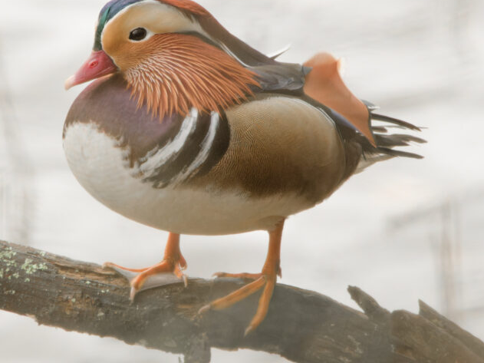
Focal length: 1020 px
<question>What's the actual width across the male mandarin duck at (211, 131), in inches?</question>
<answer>For the male mandarin duck at (211, 131), the width is 8.2 in.</answer>
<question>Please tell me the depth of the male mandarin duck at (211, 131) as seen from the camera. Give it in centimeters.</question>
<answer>Seen from the camera, the male mandarin duck at (211, 131) lies at a depth of 74.4 cm.</answer>
